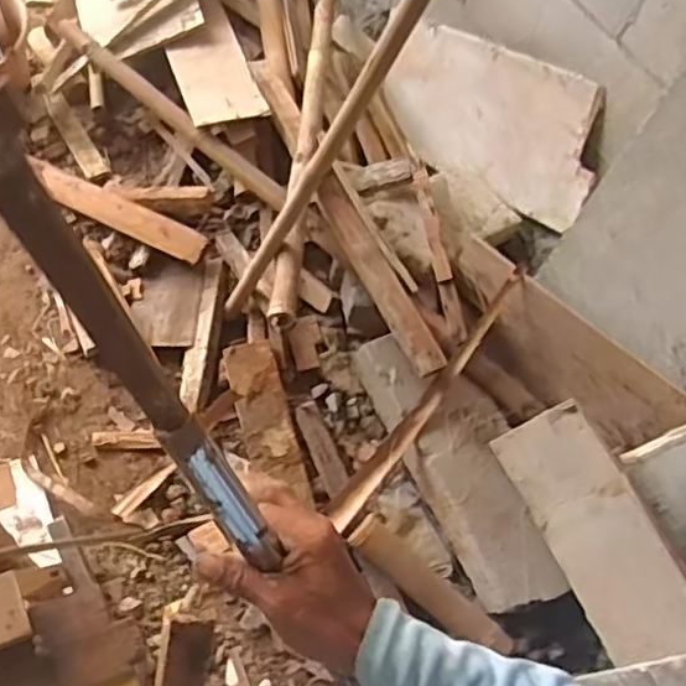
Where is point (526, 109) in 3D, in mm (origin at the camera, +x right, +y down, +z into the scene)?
(365, -478, 1669)

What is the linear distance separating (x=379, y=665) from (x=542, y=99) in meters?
1.409

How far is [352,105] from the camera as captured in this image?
124.3cm

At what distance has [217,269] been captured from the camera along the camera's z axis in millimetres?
1660

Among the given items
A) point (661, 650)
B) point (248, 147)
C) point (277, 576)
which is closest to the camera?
point (277, 576)

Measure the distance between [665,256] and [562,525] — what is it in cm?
47.5

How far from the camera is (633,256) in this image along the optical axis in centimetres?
137.1

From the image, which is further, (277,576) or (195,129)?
(195,129)

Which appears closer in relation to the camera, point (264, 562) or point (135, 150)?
point (264, 562)

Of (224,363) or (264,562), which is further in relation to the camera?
(224,363)

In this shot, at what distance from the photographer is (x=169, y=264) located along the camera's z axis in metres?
1.635

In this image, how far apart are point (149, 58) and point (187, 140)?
24.6 centimetres

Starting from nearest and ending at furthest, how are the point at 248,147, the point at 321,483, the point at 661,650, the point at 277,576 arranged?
the point at 277,576
the point at 661,650
the point at 321,483
the point at 248,147

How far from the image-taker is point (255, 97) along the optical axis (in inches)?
67.61

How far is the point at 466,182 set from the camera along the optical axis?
179.5cm

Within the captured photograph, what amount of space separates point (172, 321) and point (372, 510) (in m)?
0.575

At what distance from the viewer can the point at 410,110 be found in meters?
1.851

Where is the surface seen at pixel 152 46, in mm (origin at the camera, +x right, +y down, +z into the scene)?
(-459, -702, 1773)

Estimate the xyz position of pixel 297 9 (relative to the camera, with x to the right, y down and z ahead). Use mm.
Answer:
(-133, -874, 2035)

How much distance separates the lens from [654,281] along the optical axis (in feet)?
4.464

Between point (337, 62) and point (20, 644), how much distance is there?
1696 mm

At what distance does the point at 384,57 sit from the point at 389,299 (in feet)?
1.625

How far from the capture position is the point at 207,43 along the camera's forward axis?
72.33 inches
